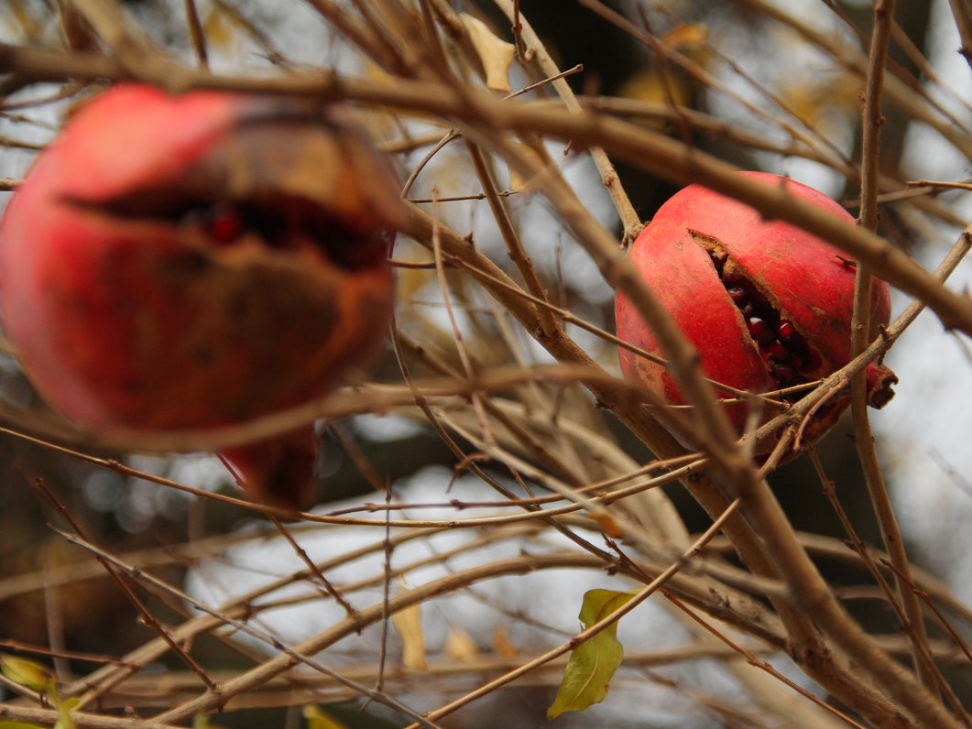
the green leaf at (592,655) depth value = 43.5 centimetres.
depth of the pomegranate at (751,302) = 43.8 centimetres.
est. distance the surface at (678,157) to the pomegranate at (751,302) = 15.2 centimetres.
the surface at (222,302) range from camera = 29.0 centimetres.
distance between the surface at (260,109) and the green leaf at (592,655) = 20.5 centimetres.
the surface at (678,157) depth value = 29.2 centimetres.
